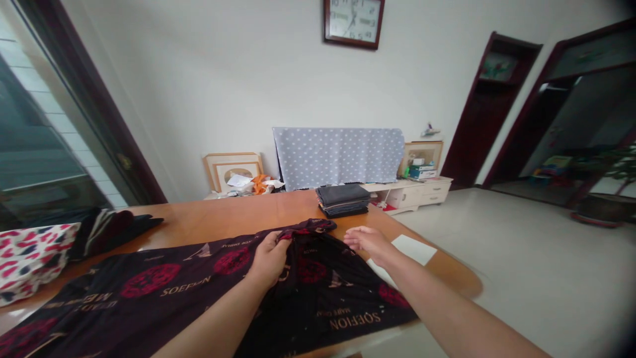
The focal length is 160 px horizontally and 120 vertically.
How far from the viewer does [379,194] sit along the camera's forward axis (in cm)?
216.5

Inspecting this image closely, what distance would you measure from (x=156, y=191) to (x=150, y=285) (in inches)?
55.44

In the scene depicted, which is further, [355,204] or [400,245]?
[355,204]

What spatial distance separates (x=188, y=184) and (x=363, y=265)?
6.239ft

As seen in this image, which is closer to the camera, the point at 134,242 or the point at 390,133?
the point at 134,242

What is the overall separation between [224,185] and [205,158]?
0.36 m

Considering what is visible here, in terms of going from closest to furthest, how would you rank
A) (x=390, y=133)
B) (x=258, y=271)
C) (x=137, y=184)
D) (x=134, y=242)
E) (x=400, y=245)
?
(x=258, y=271) → (x=400, y=245) → (x=134, y=242) → (x=137, y=184) → (x=390, y=133)

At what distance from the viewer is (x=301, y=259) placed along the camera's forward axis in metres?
0.42

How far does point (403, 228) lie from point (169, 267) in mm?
702

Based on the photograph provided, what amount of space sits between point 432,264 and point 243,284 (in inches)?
17.34

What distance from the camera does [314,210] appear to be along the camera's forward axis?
2.386 feet

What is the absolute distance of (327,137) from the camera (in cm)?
141.1

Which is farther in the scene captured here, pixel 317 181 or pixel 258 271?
pixel 317 181

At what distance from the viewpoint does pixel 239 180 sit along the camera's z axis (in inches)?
60.60

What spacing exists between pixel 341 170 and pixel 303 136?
1.858 feet

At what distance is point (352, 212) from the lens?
677mm

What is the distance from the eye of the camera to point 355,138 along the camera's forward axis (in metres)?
1.50

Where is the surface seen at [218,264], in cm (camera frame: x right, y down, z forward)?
(-25.8, 27.5, 40.5)

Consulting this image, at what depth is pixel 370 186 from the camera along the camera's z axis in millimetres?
1741

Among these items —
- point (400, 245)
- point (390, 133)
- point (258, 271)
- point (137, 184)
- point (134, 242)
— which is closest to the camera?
point (258, 271)

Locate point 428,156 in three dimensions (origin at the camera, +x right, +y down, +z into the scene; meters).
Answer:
(1.406, -0.462, 2.052)

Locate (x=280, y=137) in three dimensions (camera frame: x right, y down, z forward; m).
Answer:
(-0.316, -0.497, 1.276)

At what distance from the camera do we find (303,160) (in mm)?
1431
